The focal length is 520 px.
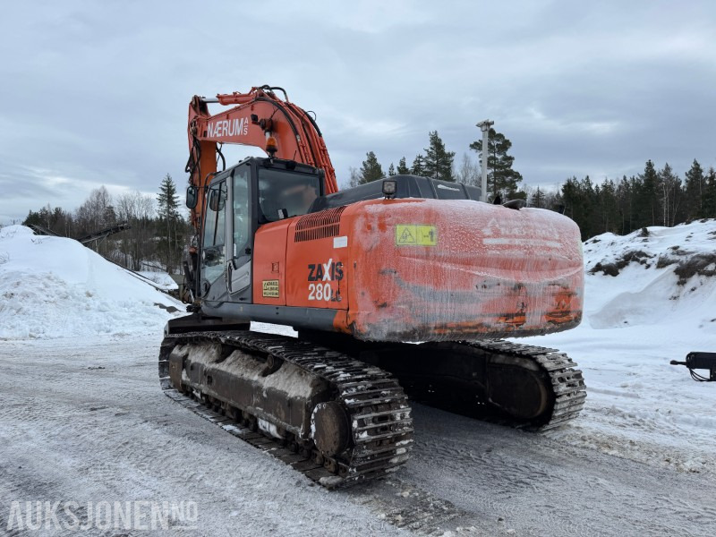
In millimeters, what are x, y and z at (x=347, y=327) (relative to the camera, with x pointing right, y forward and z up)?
(-72, 3691, -412)

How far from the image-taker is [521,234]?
4.10m

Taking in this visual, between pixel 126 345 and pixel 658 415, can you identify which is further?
pixel 126 345

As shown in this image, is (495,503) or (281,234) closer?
(495,503)

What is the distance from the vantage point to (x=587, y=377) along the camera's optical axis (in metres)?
7.22

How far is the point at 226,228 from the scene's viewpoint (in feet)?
17.9

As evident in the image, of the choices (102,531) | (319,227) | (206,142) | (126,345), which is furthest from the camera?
(126,345)

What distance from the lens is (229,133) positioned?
7250 mm

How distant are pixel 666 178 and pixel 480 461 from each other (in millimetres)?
71975

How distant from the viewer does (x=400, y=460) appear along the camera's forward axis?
3787mm

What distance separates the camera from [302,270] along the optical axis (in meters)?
4.25

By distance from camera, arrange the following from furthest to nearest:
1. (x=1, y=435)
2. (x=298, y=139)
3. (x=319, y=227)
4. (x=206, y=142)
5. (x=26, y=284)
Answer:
(x=26, y=284)
(x=206, y=142)
(x=298, y=139)
(x=1, y=435)
(x=319, y=227)

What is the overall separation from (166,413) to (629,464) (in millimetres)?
4568

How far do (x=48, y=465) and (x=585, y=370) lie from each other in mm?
6673

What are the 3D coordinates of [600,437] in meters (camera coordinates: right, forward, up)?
(2.24, 4.83, -1.55)

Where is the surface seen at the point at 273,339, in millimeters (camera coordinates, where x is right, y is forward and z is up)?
(-818, 5078, -688)

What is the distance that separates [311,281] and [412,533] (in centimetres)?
191

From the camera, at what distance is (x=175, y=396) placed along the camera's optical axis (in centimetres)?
638

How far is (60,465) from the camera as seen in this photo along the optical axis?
4.19 meters

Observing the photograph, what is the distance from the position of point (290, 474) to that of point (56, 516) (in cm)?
156

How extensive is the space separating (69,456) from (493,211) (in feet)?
13.2

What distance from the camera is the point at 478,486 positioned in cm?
383

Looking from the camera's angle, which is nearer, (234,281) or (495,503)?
(495,503)
